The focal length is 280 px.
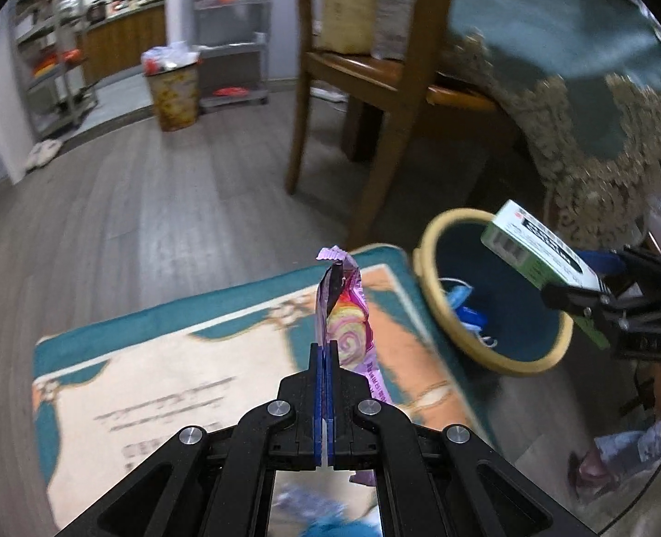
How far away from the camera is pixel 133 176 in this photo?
794 mm

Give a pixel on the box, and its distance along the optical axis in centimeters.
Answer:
(542, 249), 15.6 centimeters

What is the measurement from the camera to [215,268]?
1.981ft

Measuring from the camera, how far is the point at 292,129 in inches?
41.05

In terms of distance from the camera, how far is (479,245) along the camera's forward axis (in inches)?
17.25

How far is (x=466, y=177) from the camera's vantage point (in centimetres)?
99.2

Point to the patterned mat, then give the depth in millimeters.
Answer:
[150,369], 236 millimeters

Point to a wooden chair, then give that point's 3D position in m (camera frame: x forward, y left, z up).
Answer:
[372, 94], at (0.376, -0.065, 0.269)

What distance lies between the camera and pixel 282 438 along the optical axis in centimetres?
6.8

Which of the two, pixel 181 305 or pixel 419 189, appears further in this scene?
pixel 419 189

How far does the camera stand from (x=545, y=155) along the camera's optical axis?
0.335 meters

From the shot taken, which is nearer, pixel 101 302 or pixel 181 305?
pixel 181 305

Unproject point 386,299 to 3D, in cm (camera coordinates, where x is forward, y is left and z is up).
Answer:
(31.9, -6.3, -3.5)

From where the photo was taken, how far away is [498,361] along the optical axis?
0.253 metres

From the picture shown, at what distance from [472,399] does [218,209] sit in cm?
71.8

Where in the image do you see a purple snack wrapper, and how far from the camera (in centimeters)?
(346, 320), 13.0 centimeters

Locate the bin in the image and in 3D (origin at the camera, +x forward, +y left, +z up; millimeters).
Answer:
(426, 277), at (311, -109, -9)

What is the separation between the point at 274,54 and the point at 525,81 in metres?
1.381

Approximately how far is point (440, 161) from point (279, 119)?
27.59 inches

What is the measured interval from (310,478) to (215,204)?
0.710 m

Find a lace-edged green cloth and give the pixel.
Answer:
(602, 130)

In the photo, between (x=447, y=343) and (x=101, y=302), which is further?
(x=101, y=302)

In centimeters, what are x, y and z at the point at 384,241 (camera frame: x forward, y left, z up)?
(71.1, -13.8, 7.0)
